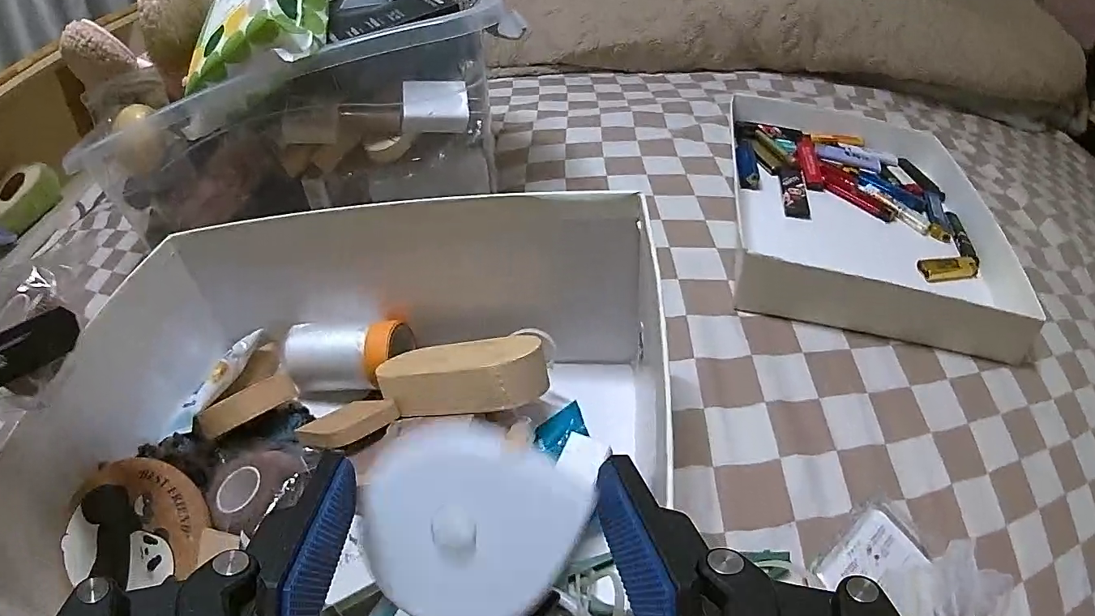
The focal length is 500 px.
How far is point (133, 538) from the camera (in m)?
0.187
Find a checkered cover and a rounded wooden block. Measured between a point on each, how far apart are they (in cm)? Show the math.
Checkered cover: at (800, 424), depth ≈ 24.1 cm
Rounded wooden block: at (481, 377), depth ≈ 23.4 cm
Gap in the image plane ≈ 18.6 cm
Depth gap = 24.1 - 23.4 = 0.7 cm
Distance = √(gap in the image plane² + depth gap²) = √(18.6² + 0.7²) = 18.6 cm
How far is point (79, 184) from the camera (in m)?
0.713
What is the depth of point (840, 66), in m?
0.544
